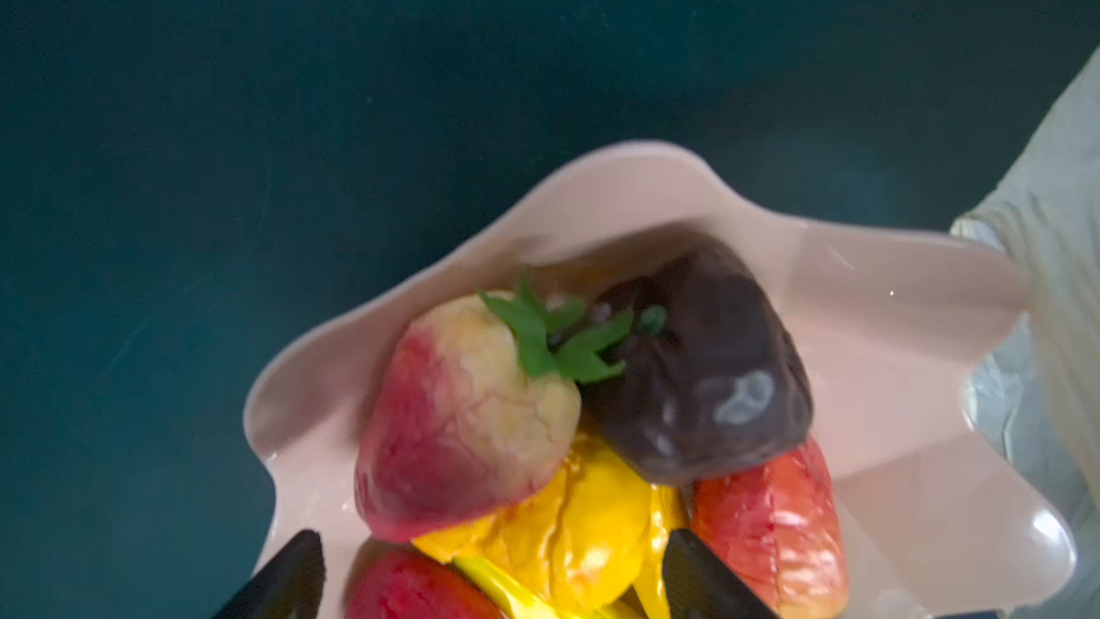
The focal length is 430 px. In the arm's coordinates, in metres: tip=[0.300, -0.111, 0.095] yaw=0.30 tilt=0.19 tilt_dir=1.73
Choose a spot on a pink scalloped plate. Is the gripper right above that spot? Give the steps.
Pink scalloped plate: pixel (896, 306)
Going straight down, the gripper lands at: (483, 390)
Error right in the image ≈ 0.116 m
Error up in the image ≈ 0.045 m
Image right, in the arm's axes = (cos(yaw), sin(yaw)) = (cos(0.30), sin(0.30)) = (0.955, 0.296)
Image up, in the arm's axes = (-sin(yaw), cos(yaw)) = (-0.296, 0.955)
Move = error right × image right + error up × image up = 0.116 × (0.955, 0.296) + 0.045 × (-0.296, 0.955) = (0.097, 0.077) m
Goal = tip + move = (0.300, -0.111) + (0.097, 0.077) = (0.397, -0.034) m
Length of the move = √(0.097² + 0.077²) = 0.124 m
Lined up (within 0.02 m)? 0.124 ≥ 0.02, so no
